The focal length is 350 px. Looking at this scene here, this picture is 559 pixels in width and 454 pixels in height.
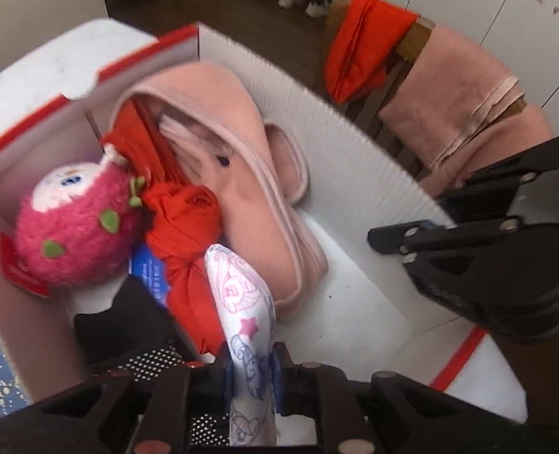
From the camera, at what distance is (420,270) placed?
0.140m

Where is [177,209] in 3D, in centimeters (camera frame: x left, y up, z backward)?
(5.8, 1.1, -19.1)

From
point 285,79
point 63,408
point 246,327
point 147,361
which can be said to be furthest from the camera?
point 285,79

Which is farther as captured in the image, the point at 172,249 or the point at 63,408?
the point at 172,249

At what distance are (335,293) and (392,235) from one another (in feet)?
0.241

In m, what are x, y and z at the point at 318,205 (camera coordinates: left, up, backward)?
(-0.028, 0.015, -0.246)

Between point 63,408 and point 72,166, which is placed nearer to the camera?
point 63,408

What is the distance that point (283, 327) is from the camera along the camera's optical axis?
0.227 meters

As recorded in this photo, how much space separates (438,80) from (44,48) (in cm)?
56.0

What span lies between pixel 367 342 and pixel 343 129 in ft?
0.473

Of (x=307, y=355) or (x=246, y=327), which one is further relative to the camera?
(x=307, y=355)

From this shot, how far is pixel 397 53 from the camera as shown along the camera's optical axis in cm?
46.2

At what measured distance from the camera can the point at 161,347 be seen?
0.175m

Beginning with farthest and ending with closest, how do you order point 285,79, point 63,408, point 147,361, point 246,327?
1. point 285,79
2. point 147,361
3. point 246,327
4. point 63,408

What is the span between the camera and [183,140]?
0.211 metres

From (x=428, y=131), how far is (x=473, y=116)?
85 mm

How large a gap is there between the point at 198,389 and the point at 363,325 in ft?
0.559

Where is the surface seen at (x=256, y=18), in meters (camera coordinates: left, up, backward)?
(0.105, 1.157, -1.651)

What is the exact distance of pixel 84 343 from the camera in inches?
7.34

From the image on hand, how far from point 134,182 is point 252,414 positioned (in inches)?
6.07

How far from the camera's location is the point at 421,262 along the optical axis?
0.471 ft

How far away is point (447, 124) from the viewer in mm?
461

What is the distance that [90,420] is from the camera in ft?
0.190
